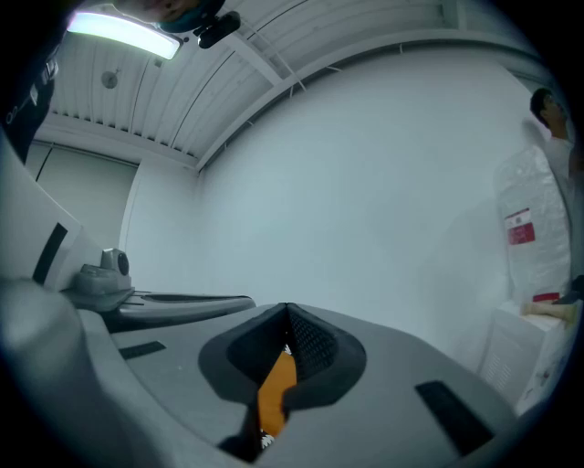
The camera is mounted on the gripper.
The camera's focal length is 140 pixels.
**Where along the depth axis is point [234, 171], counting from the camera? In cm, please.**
123.3 centimetres from the camera.

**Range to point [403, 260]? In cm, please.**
Roughly 43.6 centimetres from the viewpoint.

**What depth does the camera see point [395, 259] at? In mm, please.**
455 millimetres.

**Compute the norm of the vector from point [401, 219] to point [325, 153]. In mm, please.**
They're about 523 millimetres apart.

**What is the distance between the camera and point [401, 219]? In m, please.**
Maybe 0.456 metres.

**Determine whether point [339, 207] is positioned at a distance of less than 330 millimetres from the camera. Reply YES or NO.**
NO

